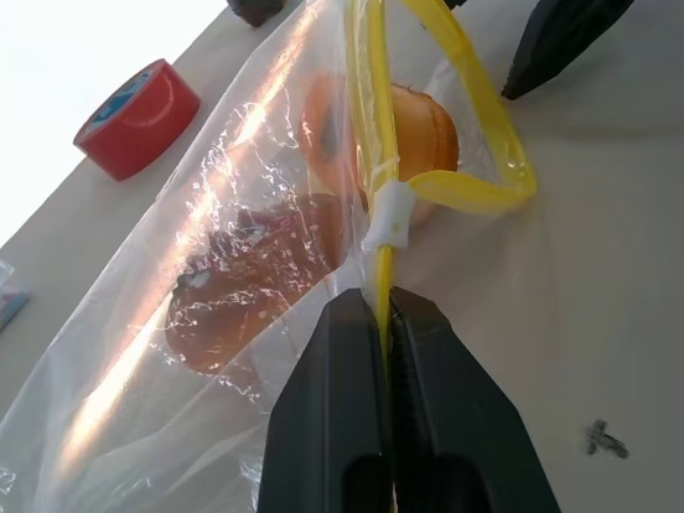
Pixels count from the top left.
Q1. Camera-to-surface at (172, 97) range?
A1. About 43.5 centimetres.

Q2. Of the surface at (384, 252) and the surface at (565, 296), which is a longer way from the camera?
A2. It's the surface at (565, 296).

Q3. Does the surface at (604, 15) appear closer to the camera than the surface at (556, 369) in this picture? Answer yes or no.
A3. No

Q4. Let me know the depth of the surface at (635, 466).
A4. 10.8 centimetres, roughly.

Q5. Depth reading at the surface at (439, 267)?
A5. That's 16.8 centimetres.

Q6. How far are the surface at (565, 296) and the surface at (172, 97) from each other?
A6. Around 39.4 centimetres.

